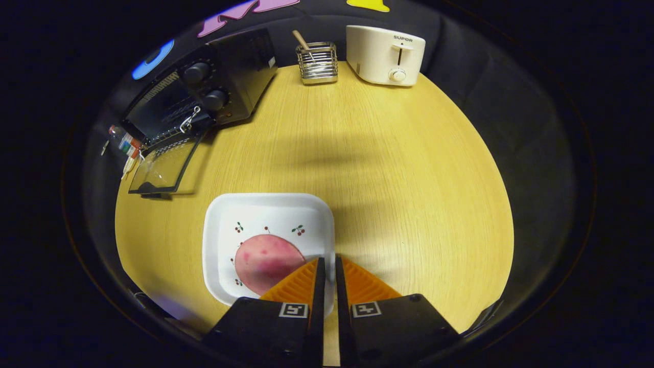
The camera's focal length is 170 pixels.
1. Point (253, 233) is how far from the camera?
16.1 cm.
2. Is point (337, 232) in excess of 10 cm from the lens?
Yes.
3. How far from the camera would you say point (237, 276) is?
14.1 cm.
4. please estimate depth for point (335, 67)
23.6 cm.
